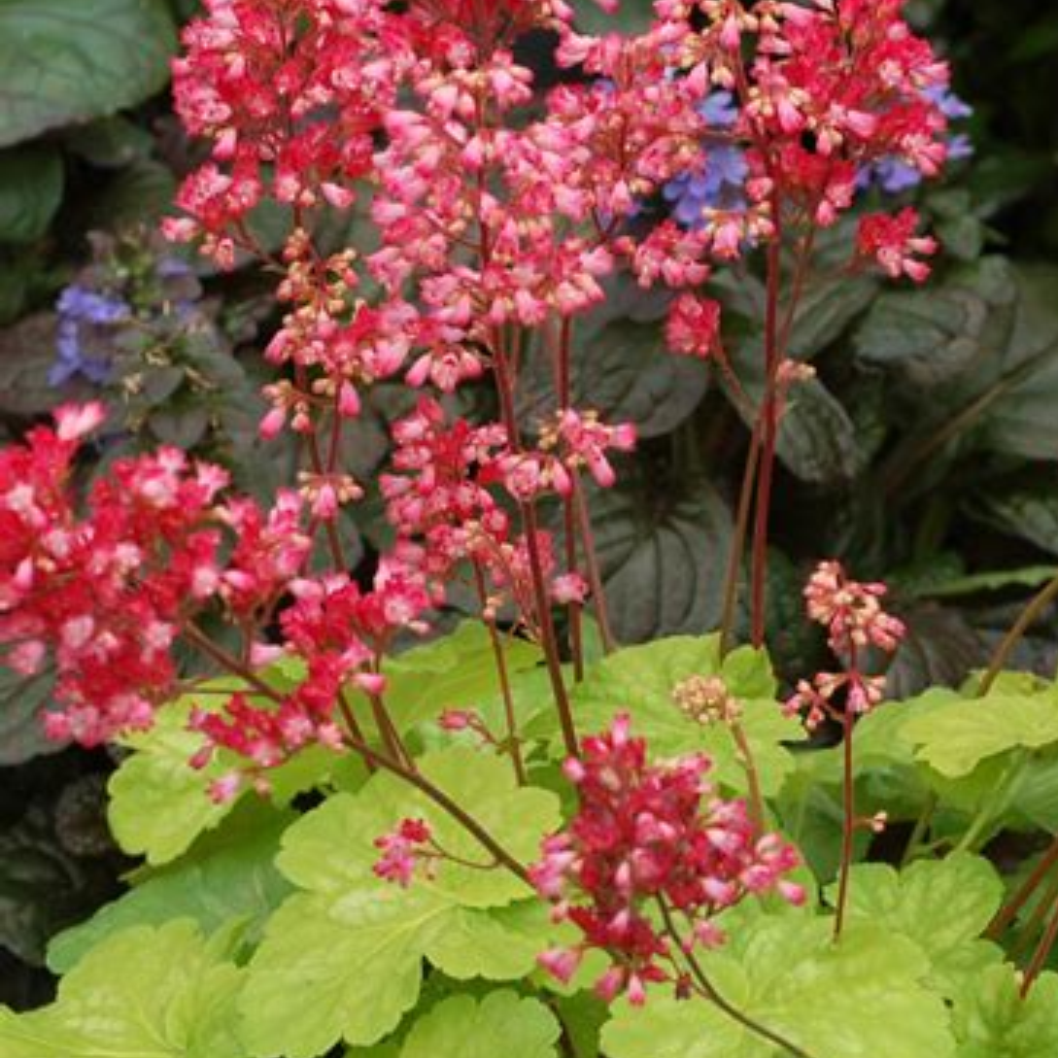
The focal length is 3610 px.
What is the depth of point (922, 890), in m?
0.852
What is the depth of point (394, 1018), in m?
0.783
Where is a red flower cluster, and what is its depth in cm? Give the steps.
Location: (651, 864)
Opposite edges: (601, 995), (692, 756)
Span in the image = √((692 - 601)² + (995 - 756)²) = 256 px
Physical span ≈ 4.8 cm
Depth = focal length · physical span / span in the image = 3610 · 4.8 / 256 = 67.7 cm
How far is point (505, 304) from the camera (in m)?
0.708
